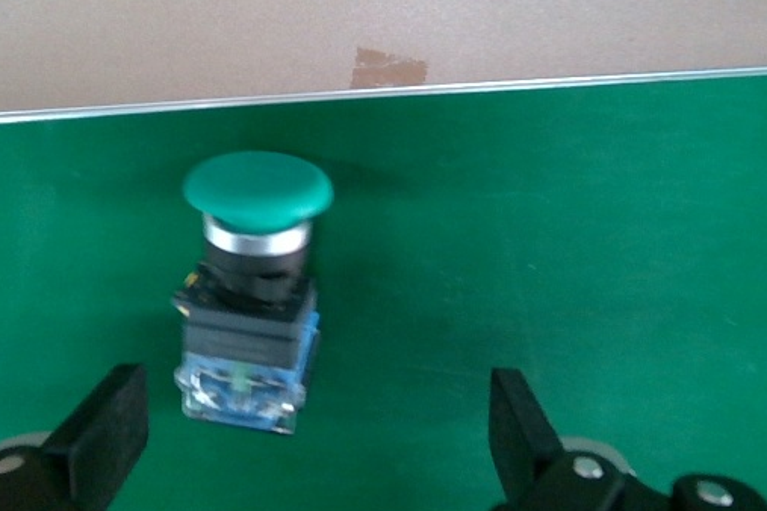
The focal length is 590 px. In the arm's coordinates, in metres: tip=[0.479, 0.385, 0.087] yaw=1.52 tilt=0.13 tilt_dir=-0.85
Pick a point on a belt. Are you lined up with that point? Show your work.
Belt: pixel (601, 244)
Spot straight below the gripper: (335, 339)
Error right in the picture ≈ 0.081 m
Error up in the picture ≈ 0.034 m
Picture right, in the arm's axes = (cos(yaw), sin(yaw)) = (cos(1.52), sin(1.52)) = (0.051, 0.999)
Picture up, in the arm's axes = (-sin(yaw), cos(yaw)) = (-0.999, 0.051)
Move = error right × picture right + error up × picture up = 0.081 × (0.051, 0.999) + 0.034 × (-0.999, 0.051) = (-0.030, 0.083) m
Target = tip + move = (0.479, 0.385) + (-0.030, 0.083) = (0.449, 0.468) m
Distance to move = √((-0.030)² + 0.083²) = 0.088 m
Lined up (within 0.02 m)? 0.088 ≥ 0.02, so no
